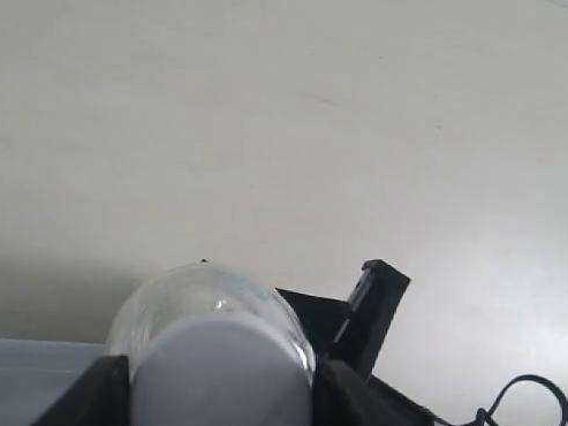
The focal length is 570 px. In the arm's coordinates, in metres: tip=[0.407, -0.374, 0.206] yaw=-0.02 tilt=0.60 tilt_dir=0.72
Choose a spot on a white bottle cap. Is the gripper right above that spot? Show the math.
White bottle cap: pixel (221, 408)
Going straight down, the gripper lands at: (228, 402)
Offset right in the image ≈ -0.010 m
Offset up in the image ≈ 0.003 m
Image right, in the arm's axes = (cos(yaw), sin(yaw)) = (cos(-0.02), sin(-0.02)) = (1.000, -0.020)
Image up, in the arm's axes = (-sin(yaw), cos(yaw)) = (0.020, 1.000)
Move = offset right × image right + offset up × image up = -0.010 × (1.000, -0.020) + 0.003 × (0.020, 1.000) = (-0.010, 0.003) m
New position = tip + move = (0.407, -0.374) + (-0.010, 0.003) = (0.397, -0.371) m
Length of the move = √((-0.010)² + 0.003²) = 0.010 m
Lined up (within 0.02 m)? 0.010 < 0.02, so yes
